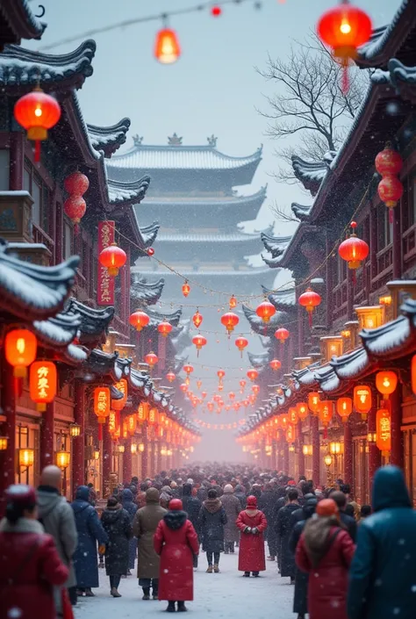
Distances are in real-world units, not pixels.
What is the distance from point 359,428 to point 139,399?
9.13m

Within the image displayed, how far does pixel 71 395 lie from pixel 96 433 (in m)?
5.08

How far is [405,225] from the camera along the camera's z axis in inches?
736

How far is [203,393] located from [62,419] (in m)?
36.7

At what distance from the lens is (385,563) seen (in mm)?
6855

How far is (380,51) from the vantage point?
15883mm

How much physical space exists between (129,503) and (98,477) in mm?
9666

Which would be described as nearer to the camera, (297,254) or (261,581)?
(261,581)

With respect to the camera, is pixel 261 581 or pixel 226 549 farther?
pixel 226 549

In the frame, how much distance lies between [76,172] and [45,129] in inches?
322

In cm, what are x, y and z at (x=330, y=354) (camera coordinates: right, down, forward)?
(327, 119, 2673)

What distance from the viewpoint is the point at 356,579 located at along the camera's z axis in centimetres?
680

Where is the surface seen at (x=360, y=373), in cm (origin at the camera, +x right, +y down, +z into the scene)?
(273, 115, 1795)

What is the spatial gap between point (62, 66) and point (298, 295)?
20.7 m

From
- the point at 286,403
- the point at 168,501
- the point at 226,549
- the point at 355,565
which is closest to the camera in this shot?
the point at 355,565

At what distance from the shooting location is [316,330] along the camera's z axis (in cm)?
3034

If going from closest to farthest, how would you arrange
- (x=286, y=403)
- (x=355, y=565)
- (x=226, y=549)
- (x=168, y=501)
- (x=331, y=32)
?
(x=355, y=565)
(x=331, y=32)
(x=168, y=501)
(x=226, y=549)
(x=286, y=403)

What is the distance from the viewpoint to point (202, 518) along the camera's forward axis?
19938mm

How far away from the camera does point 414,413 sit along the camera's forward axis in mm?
17922

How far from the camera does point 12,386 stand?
15.3 metres

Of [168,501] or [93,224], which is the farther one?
[93,224]

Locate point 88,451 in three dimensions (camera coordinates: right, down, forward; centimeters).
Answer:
(-301, 358, 2522)

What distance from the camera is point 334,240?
2891 centimetres
